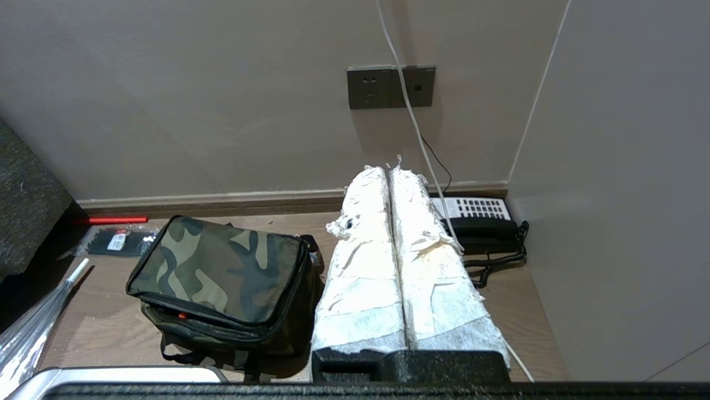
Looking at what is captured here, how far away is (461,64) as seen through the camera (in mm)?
715

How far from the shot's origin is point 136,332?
2.626ft

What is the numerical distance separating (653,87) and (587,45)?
170 mm

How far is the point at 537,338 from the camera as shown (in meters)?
0.741

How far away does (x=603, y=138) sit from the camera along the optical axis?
563mm

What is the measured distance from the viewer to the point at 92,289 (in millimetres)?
883

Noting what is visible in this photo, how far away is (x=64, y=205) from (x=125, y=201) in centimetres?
13.1

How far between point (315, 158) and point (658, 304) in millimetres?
693

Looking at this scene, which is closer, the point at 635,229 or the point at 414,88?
the point at 635,229

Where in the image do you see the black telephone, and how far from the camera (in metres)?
(479, 219), 0.867 metres

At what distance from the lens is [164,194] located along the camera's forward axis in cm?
96.8

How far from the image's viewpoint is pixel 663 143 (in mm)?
452

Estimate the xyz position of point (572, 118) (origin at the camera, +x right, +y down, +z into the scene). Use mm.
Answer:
(386, -153, 647)

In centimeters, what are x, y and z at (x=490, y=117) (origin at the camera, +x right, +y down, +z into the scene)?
(29.5, -19.1, 80.7)

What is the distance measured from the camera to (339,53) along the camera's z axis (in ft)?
2.294

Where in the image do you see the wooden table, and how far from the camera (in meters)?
(516, 311), 0.783 meters

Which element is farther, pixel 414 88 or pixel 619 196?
pixel 414 88

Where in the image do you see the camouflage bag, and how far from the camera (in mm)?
(222, 267), 689 mm

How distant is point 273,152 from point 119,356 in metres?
0.556

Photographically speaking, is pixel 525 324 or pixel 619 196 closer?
pixel 619 196
